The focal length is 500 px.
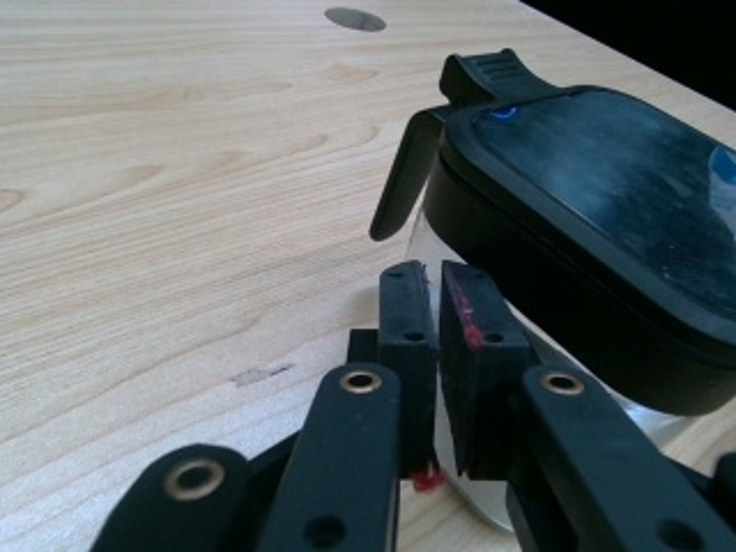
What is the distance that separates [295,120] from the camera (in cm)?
26.5

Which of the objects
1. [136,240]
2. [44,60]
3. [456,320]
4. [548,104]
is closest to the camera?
[456,320]

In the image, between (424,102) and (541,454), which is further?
(424,102)

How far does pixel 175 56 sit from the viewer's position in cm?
29.1

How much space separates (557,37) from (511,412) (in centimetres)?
49.7

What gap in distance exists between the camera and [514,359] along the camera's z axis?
0.07 metres

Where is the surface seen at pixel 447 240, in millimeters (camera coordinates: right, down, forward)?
(16, -7, 99)

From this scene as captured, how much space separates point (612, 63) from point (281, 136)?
354 millimetres

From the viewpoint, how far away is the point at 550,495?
64mm

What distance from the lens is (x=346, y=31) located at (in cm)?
37.2

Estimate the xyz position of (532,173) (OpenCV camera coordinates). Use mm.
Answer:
(30, -19, 90)

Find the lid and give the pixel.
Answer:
(629, 217)

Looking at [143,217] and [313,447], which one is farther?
[143,217]

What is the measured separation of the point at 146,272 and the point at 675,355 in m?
0.16

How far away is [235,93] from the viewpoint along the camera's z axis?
0.897 feet

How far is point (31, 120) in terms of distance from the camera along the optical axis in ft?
0.72

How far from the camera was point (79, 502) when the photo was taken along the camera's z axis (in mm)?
119

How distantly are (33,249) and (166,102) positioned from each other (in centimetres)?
11.5
